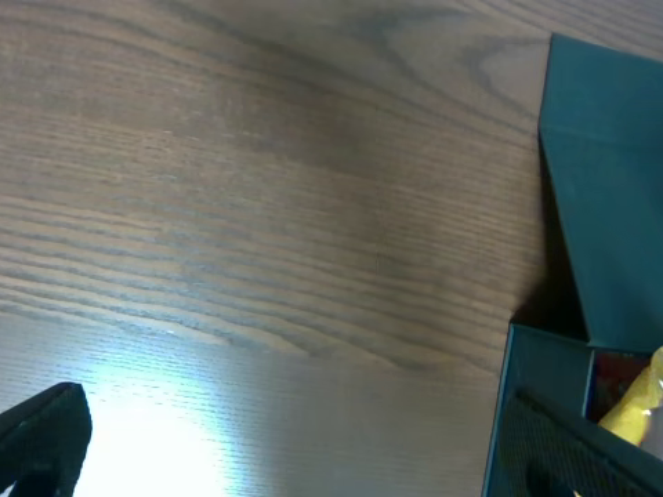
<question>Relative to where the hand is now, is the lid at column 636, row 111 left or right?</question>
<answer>Right.</answer>
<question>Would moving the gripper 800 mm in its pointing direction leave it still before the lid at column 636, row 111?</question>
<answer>No.</answer>
